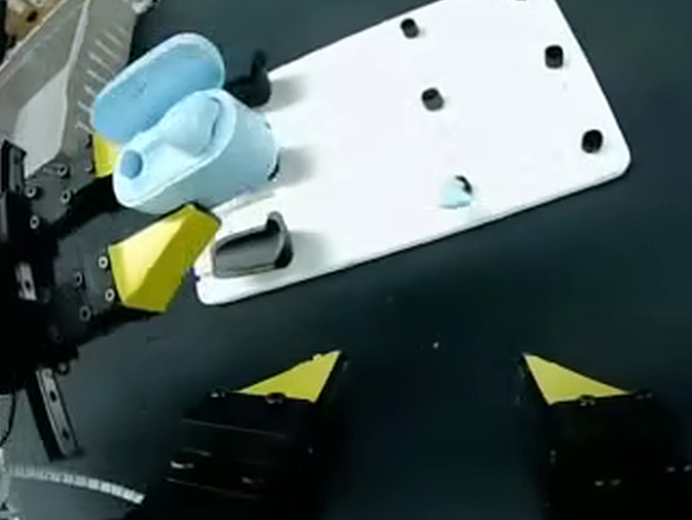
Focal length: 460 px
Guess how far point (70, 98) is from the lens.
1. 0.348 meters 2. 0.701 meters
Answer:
1.
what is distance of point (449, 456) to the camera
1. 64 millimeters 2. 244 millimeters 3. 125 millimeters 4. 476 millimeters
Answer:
2.
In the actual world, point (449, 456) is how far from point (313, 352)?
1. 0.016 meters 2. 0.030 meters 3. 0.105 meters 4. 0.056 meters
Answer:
3.
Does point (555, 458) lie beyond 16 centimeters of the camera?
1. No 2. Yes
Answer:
1.
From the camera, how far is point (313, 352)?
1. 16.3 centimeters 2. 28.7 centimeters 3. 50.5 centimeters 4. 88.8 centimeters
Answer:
2.
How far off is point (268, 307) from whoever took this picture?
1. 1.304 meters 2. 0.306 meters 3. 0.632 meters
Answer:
2.
